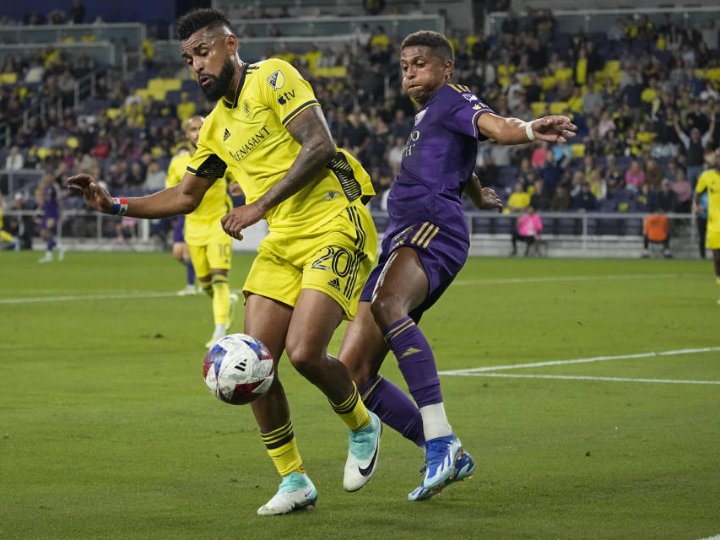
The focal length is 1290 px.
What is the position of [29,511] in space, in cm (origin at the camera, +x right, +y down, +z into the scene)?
(-151, 111, 590)

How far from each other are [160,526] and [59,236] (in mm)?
34033

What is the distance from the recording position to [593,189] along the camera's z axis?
33.7m

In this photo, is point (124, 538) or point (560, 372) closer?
point (124, 538)

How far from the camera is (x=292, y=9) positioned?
152ft

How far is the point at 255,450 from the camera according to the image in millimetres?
7583

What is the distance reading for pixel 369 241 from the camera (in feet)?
20.8

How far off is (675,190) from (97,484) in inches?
1096

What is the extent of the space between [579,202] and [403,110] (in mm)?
6557

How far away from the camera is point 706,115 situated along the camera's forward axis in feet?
109

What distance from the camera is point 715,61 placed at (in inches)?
1405

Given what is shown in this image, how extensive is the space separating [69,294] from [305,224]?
52.8ft

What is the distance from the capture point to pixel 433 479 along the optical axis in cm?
596

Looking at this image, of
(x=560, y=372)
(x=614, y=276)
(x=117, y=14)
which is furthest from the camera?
(x=117, y=14)

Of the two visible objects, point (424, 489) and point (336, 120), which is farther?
point (336, 120)

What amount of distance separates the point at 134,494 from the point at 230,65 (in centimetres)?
214

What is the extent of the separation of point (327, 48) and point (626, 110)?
1196cm

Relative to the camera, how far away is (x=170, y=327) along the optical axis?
15.7 meters

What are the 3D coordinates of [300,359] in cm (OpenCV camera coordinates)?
(-27, 40, 581)

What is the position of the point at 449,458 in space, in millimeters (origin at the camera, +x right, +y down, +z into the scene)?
(417, 878, 6029)

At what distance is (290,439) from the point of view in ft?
19.9

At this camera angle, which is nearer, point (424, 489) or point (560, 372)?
point (424, 489)

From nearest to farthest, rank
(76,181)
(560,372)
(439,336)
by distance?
(76,181), (560,372), (439,336)
